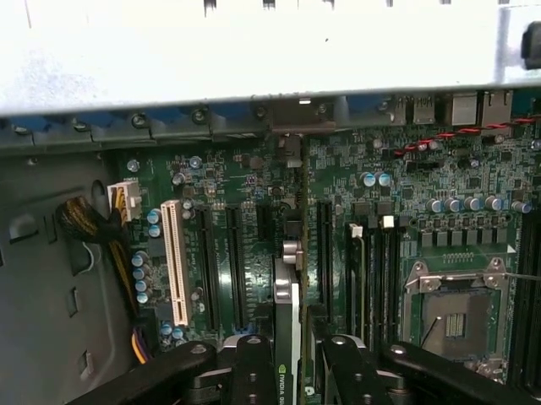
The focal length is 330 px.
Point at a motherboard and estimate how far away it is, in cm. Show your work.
Position in the image: (395, 219)
Edge pixels: (133, 274), (523, 231)
Size in pixels = sqrt((523 - 133)**2 + (274 - 231)**2) = 392 px
Real size ~ 27.4 cm
Distance from the camera = focal length * real size / size in pixels = 330 * 27.4 / 392 = 23.1 cm
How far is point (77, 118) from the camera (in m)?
0.10
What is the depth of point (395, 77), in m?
0.07
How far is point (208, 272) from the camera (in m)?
0.23
